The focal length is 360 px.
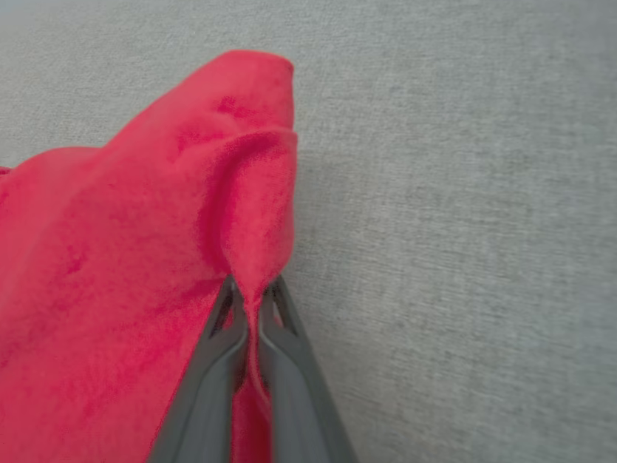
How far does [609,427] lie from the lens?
10.4cm

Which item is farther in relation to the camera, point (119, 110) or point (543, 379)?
point (119, 110)

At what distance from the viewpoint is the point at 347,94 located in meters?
0.17

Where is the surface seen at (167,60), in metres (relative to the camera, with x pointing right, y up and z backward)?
(-0.091, 0.111, -0.221)

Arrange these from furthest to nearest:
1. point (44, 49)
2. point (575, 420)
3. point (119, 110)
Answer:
point (44, 49) > point (119, 110) > point (575, 420)

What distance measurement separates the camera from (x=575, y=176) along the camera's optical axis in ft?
0.44

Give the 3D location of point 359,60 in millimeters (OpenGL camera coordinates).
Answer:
(25, 84, -181)

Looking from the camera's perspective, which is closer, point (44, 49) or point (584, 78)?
point (584, 78)

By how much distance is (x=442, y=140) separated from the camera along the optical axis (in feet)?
0.49

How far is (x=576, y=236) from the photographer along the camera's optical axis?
4.90 inches

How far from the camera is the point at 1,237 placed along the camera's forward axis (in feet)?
0.47

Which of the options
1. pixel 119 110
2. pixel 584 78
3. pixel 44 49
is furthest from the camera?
pixel 44 49

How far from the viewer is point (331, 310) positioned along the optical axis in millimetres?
129

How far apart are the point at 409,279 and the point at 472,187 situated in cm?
4.1

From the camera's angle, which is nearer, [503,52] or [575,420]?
[575,420]

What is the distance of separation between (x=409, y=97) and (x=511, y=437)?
0.13m

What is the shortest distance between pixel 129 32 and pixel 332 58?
0.589 feet

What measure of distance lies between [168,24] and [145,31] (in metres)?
0.02

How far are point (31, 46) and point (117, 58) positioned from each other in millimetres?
149

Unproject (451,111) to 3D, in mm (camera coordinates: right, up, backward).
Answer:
(57, 48, -155)

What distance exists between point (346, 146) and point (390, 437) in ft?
0.35

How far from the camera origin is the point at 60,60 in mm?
266

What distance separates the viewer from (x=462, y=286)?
12.4cm
